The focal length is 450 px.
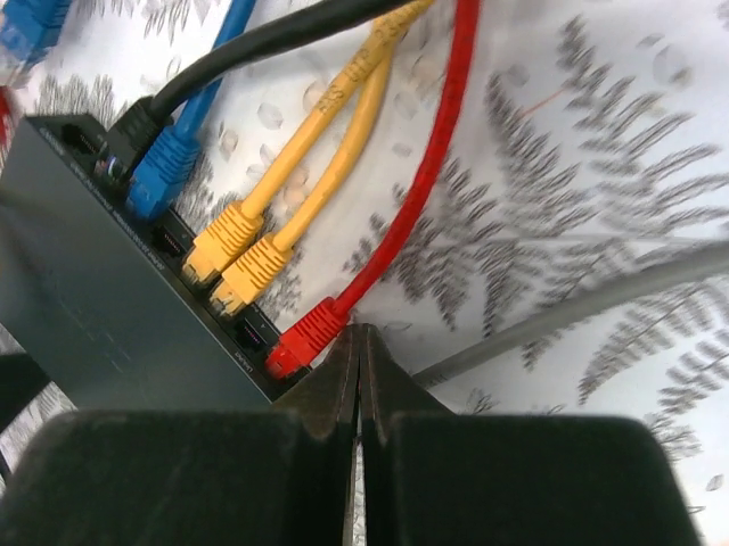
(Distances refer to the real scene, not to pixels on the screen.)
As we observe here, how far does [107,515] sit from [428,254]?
11.3cm

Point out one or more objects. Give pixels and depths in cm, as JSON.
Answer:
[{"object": "red plug", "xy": [300, 344], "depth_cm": 14.2}, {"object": "blue plug", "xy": [160, 182], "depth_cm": 14.4}, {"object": "black plug", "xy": [133, 123], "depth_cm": 14.0}]

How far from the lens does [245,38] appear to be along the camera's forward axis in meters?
0.110

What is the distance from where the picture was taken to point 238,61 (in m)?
0.115

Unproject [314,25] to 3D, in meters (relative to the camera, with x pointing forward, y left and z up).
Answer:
(0.099, 0.011, 0.056)

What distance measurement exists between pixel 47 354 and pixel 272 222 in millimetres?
119

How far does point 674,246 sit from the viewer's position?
108 mm

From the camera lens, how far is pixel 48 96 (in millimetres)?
171

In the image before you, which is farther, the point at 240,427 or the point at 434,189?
the point at 434,189

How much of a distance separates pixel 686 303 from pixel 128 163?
167 millimetres

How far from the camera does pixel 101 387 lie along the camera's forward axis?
180 millimetres

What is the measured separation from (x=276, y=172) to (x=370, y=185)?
0.029 m

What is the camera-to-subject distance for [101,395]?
0.597ft

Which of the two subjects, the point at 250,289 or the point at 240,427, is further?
the point at 250,289

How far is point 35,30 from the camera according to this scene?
14.4cm

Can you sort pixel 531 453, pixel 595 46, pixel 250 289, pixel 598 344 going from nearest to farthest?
pixel 531 453
pixel 595 46
pixel 598 344
pixel 250 289

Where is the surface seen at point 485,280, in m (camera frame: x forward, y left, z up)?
(0.130, -0.035, -0.001)

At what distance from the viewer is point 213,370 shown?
0.153 meters
